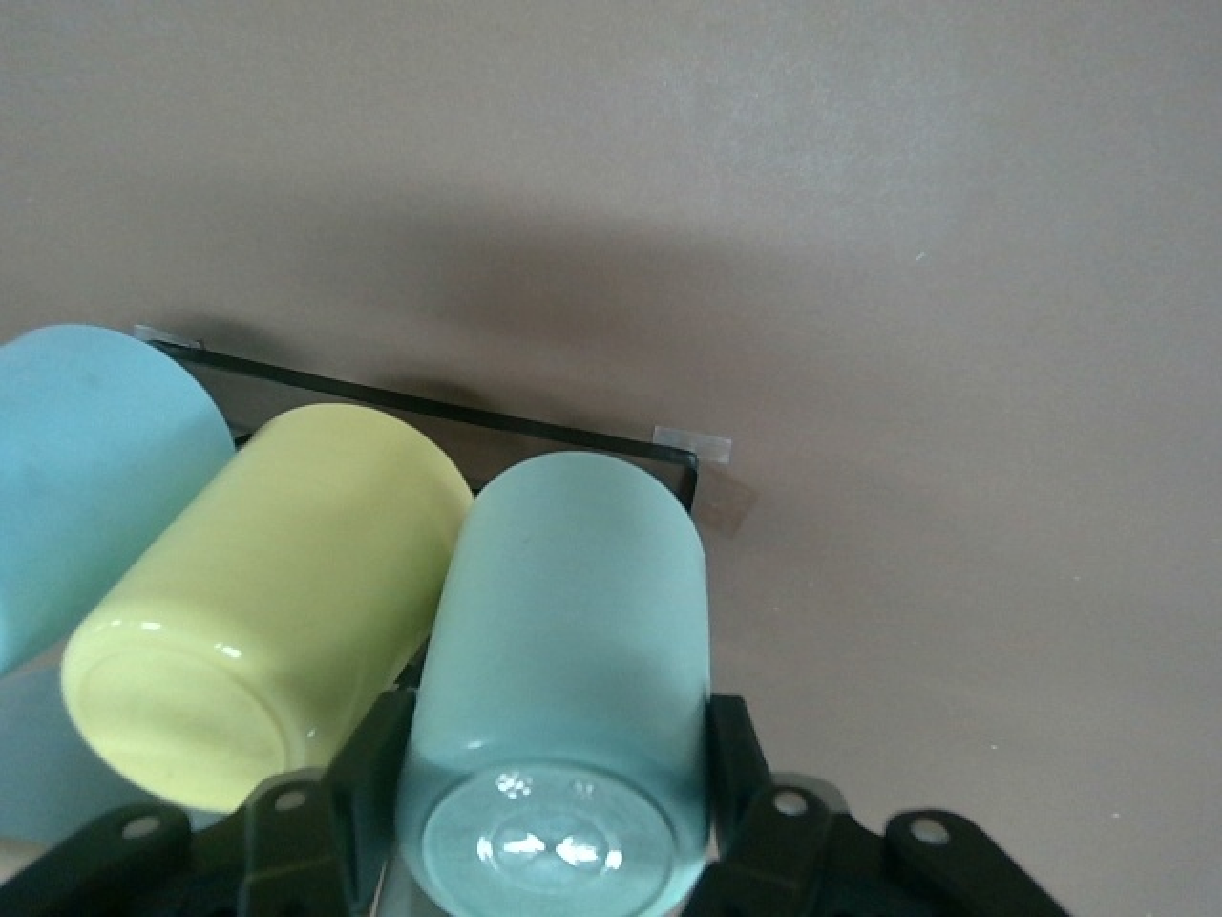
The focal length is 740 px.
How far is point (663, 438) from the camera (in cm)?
28.8
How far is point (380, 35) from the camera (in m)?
0.246
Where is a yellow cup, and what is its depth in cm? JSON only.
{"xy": [249, 640], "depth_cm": 14.2}
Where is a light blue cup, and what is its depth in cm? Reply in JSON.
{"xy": [554, 782], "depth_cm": 11.9}
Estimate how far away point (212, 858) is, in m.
0.107
